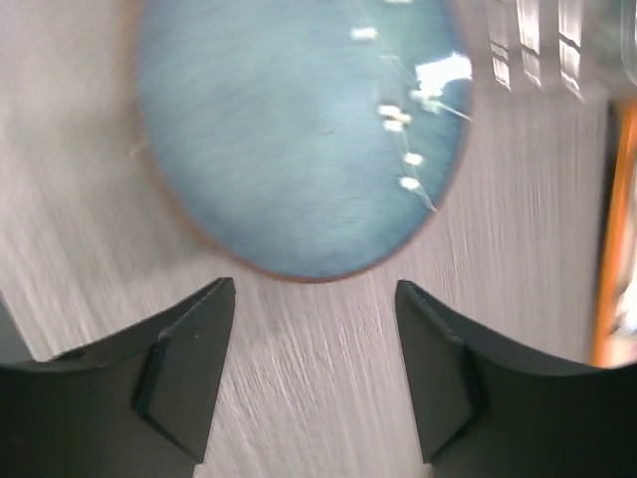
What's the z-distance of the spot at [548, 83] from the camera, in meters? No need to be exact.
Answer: 0.33 meters
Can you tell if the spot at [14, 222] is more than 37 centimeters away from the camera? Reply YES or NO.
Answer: NO
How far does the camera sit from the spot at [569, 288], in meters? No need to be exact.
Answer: 0.42 meters
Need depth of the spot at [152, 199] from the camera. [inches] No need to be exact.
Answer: 8 inches
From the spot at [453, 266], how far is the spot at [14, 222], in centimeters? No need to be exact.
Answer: 29 centimeters
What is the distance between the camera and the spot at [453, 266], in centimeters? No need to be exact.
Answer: 32 centimeters
